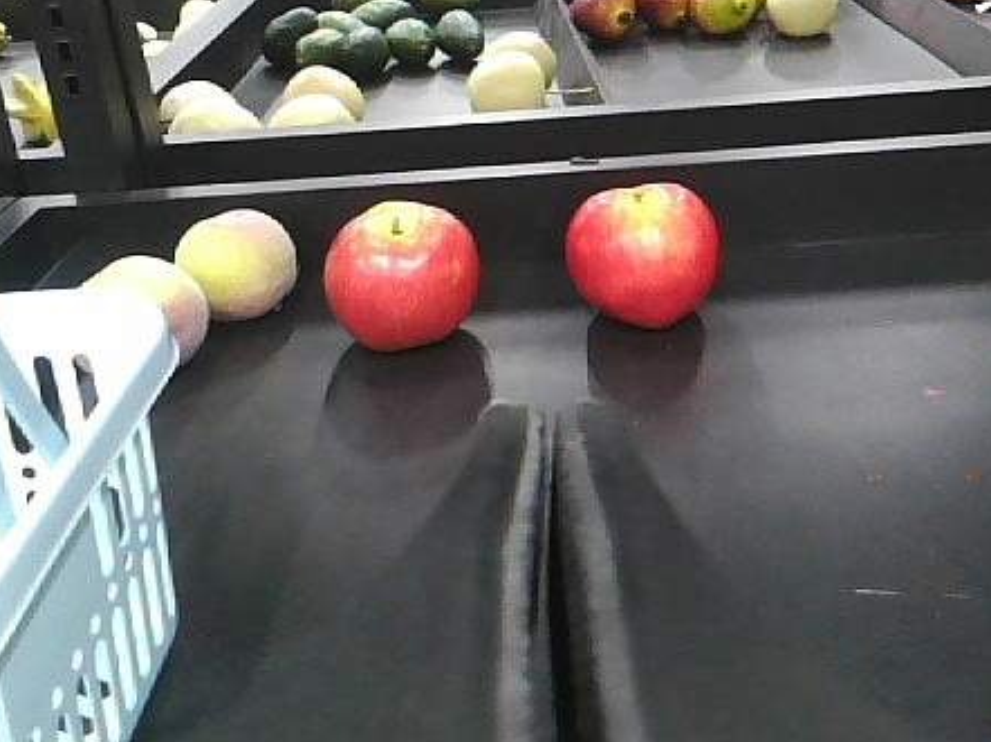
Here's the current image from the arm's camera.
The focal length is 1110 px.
(1) The basket seen at (5, 613): does the gripper go up or down in its camera picture to point straight at it?
Solution: Down.
(2) What's the z-distance of the basket seen at (5, 613) from the camera?
Solution: 30.4 cm.
(3) how much to nudge the hand left or right for the basket seen at (5, 613)
Solution: Left by 14.6 cm.
